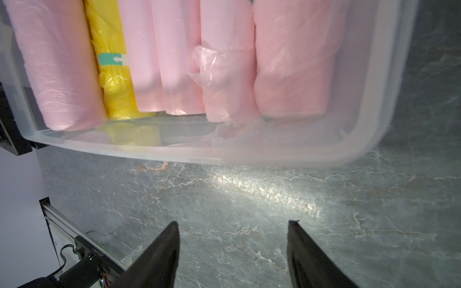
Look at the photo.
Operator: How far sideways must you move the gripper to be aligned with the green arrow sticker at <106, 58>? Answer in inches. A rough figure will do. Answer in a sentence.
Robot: To line the gripper up with the green arrow sticker at <106, 58>, it needs to move 5 in left.
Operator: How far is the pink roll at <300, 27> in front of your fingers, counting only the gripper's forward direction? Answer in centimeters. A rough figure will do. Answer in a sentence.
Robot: Depth-wise, along the approach, the pink roll at <300, 27> lies in front of the fingers by 3 cm.
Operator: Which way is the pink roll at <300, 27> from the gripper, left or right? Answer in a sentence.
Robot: To line up with the pink roll at <300, 27>, the gripper must shift right.
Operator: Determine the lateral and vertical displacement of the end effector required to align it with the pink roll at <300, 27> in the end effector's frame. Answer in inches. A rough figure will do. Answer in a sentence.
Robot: Aligning the claw with the pink roll at <300, 27> in the gripper's own frame takes 1 in right and 4 in up.
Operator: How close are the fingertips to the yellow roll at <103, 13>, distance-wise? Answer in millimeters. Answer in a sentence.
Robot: The yellow roll at <103, 13> lies roughly 202 mm from the fingertips.
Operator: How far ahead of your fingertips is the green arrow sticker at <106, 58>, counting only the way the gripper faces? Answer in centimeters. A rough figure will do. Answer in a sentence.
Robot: The approach depth from the fingertips to the green arrow sticker at <106, 58> is about 11 cm.
